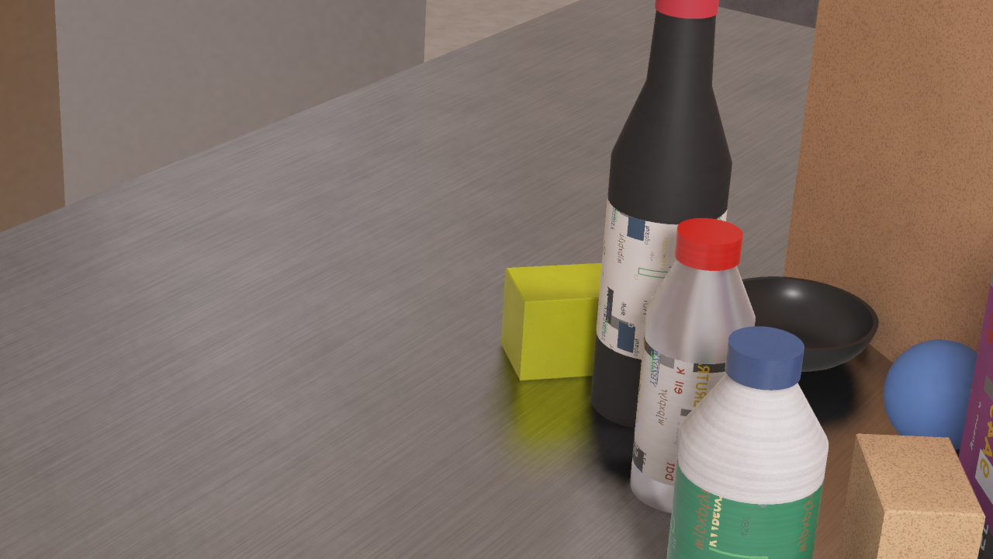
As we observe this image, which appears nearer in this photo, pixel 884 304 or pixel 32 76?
pixel 884 304

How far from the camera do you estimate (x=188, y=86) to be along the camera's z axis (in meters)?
2.027

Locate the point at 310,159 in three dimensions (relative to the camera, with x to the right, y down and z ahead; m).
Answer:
(-0.128, -0.082, 1.249)

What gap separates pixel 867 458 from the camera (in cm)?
75.9

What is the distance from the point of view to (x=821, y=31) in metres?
1.044

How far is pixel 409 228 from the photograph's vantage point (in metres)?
1.150

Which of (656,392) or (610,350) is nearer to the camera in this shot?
(656,392)

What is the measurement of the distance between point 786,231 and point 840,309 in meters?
0.150

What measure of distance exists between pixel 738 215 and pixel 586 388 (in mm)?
274

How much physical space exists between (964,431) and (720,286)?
12.4 cm

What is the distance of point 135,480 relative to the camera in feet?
2.827

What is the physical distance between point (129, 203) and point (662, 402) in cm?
46.2

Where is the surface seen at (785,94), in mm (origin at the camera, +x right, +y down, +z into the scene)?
(227, -146, 1428)

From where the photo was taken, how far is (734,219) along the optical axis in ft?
3.909

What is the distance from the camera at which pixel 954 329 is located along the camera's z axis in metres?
0.957

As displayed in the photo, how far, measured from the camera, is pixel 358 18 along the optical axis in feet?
7.415

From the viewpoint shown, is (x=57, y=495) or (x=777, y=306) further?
(x=777, y=306)

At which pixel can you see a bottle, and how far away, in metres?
(750, 458), 0.710 metres
